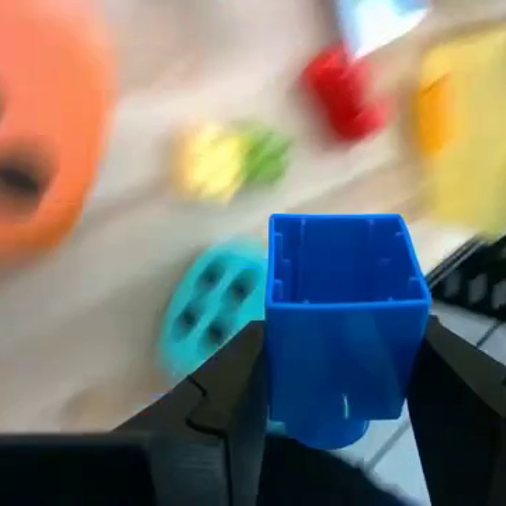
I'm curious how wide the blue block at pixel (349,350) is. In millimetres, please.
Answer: In reality, the blue block at pixel (349,350) is 30 millimetres wide.
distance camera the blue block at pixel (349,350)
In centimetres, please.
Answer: The blue block at pixel (349,350) lies at roughly 8.9 centimetres from the camera.
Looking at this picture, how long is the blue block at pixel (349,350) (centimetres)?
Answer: The object referred to as the blue block at pixel (349,350) is roughly 5.4 centimetres long.
